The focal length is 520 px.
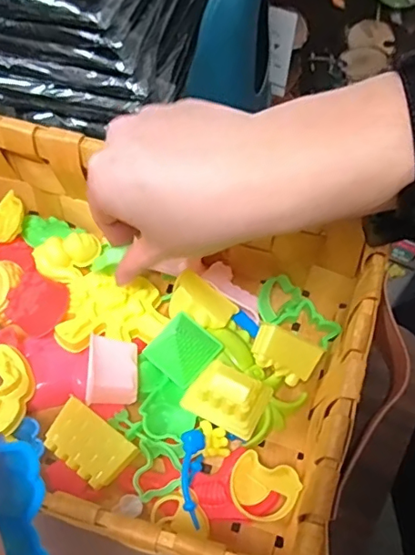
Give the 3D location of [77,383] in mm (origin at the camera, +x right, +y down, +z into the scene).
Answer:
(-92, 76, 357)

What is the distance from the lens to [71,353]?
1.202ft

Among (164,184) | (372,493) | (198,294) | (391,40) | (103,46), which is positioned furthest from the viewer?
(391,40)

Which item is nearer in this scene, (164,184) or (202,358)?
(164,184)

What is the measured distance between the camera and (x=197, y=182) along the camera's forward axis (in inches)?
10.33

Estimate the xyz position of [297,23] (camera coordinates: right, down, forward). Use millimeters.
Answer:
(188, -521, 1262)

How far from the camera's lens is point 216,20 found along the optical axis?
833mm

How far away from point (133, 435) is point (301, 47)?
1169mm

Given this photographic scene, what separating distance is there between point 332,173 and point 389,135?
2.6 centimetres

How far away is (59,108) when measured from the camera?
0.925 m

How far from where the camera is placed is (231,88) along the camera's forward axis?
0.905m

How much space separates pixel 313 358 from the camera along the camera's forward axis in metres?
0.364

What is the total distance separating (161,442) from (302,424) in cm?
10.1

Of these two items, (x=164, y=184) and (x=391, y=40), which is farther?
(x=391, y=40)

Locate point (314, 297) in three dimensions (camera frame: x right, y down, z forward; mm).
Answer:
(84, 19, 415)

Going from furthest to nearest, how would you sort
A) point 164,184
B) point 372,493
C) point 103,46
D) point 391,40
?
point 391,40 > point 103,46 > point 372,493 > point 164,184

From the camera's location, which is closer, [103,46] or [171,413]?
[171,413]

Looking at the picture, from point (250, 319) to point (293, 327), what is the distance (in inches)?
1.42

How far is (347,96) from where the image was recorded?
0.252m

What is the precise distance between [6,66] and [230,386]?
0.769 meters

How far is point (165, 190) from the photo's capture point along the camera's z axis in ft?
0.880

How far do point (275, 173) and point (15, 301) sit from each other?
21.8cm

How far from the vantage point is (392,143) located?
236 millimetres
